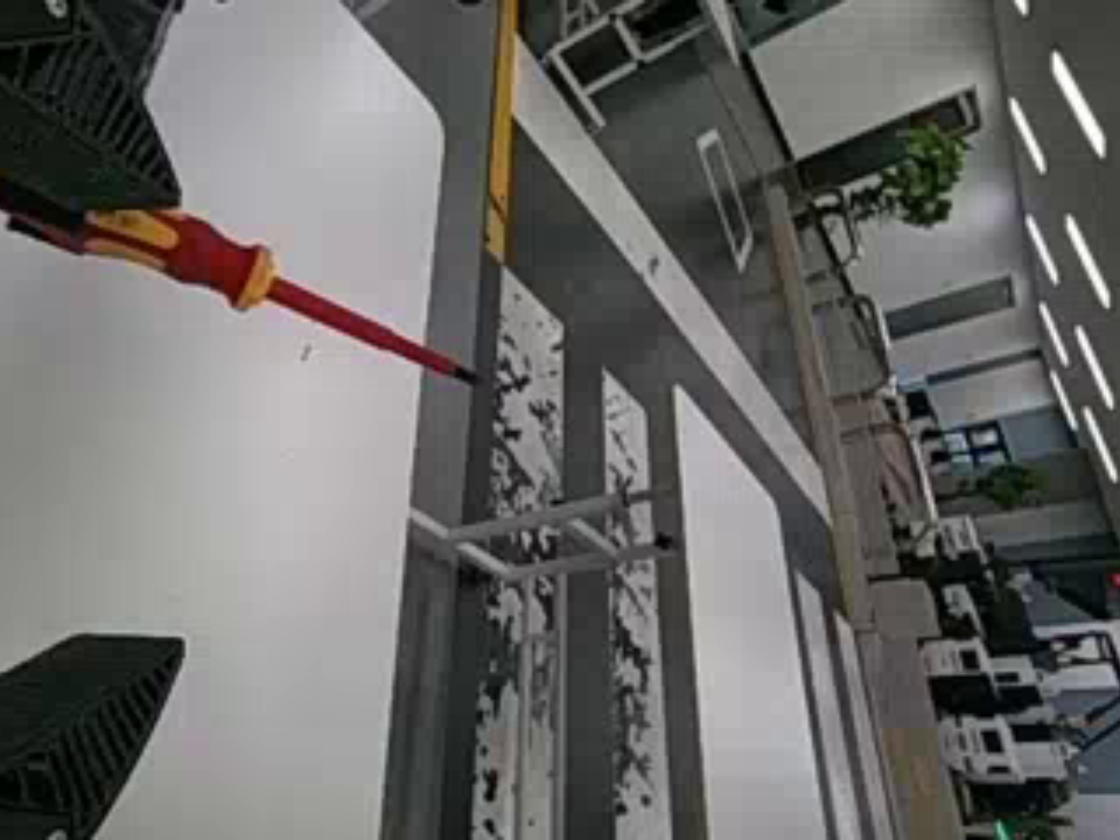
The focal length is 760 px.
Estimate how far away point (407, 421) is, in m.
0.702
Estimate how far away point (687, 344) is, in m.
4.150
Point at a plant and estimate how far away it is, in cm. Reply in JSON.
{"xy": [908, 197], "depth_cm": 757.1}
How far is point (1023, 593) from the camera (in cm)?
839.3
